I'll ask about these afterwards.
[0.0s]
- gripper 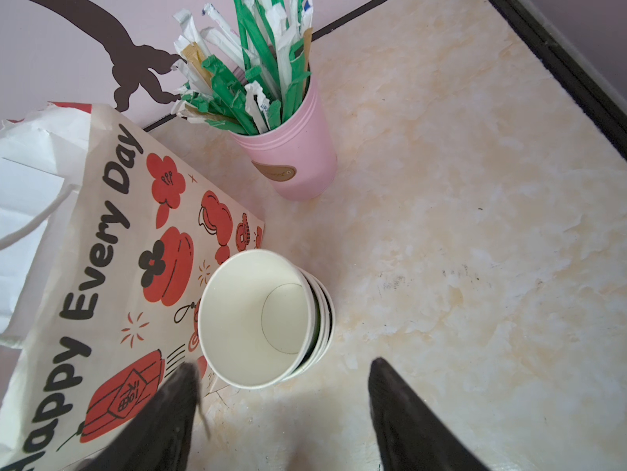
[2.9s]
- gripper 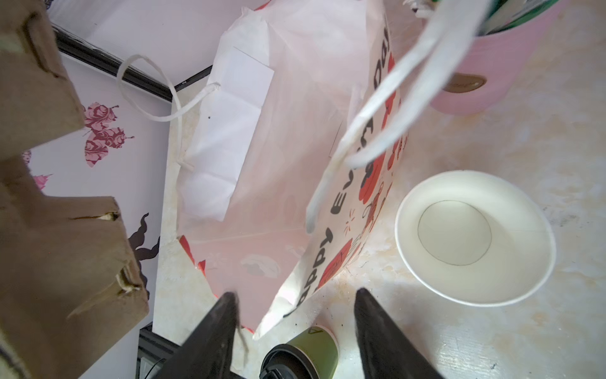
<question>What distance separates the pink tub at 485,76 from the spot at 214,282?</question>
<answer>31.3 cm.</answer>
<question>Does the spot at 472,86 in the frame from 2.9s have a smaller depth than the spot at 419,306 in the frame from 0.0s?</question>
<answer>Yes.</answer>
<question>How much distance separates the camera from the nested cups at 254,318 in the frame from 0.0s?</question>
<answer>25.7 cm.</answer>
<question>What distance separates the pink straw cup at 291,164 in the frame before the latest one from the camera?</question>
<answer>29.3 cm.</answer>
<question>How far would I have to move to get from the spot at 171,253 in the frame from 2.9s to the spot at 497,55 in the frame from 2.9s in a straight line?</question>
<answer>75.1 cm.</answer>
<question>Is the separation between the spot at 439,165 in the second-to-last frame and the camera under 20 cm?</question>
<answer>No.</answer>
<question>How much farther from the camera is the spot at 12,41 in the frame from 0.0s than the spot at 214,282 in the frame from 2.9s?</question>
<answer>18.7 cm.</answer>
